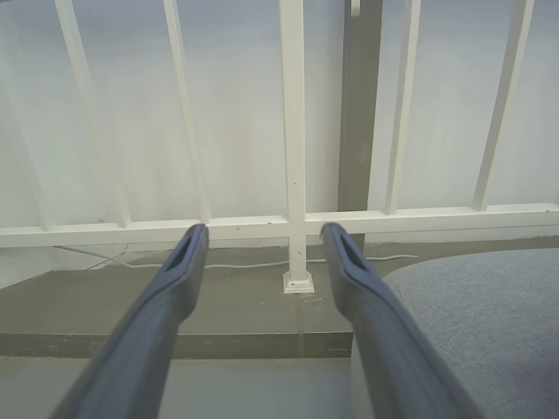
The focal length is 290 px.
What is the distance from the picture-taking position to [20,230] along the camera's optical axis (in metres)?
0.647

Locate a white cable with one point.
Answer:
(233, 266)

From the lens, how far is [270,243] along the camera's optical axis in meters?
0.898

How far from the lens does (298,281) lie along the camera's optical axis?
2.307 ft

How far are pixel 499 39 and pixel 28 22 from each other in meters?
1.169

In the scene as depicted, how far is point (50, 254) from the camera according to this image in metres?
0.803

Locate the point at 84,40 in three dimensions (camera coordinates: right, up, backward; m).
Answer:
(-0.506, 0.442, -0.689)

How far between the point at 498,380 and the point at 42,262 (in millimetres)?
1045

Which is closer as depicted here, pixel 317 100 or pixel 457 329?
pixel 457 329

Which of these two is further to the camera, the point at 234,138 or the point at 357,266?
the point at 234,138

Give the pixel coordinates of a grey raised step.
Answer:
(113, 316)

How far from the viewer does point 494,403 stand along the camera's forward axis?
0.208 meters

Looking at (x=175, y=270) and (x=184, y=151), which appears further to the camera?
(x=184, y=151)

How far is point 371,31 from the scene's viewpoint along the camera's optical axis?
2.196 feet

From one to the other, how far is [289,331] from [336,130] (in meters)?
0.543

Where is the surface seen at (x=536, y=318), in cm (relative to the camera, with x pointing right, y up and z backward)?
(22.0, -9.3, -25.6)

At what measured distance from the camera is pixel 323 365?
0.598 metres

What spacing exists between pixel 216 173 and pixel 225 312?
16.10 inches

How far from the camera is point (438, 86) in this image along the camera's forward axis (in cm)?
78.2
